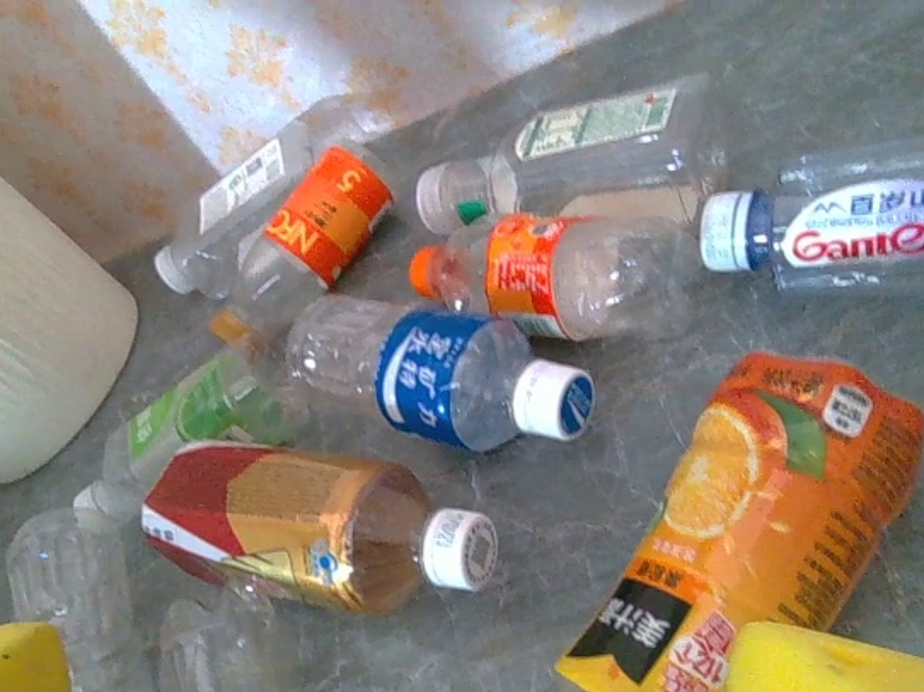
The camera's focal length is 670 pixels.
**Question:** If two balls were rolled at equal speed straight from the camera, one to the orange juice bottle at column 800, row 464 and one to the blue-labelled bottle at column 454, row 379, which object would be hit later, the blue-labelled bottle at column 454, row 379 or the orange juice bottle at column 800, row 464?
**Answer:** the blue-labelled bottle

**Question:** With x counting up from the image's left edge, would assigning the orange juice bottle at column 800, row 464's x to the blue-labelled bottle at column 454, row 379 by mistake give an x that is too large or too small?
**Answer:** too large

**Question:** If this photo were mirrored left-to-right, would the blue-labelled bottle at column 454, row 379 appear on the left or right of the orange juice bottle at column 800, row 464?
**Answer:** right

**Question:** If the gripper traveled in a straight line from the camera to each object, which trip would be longer, the orange juice bottle at column 800, row 464 or the blue-labelled bottle at column 454, row 379?
**Answer:** the blue-labelled bottle

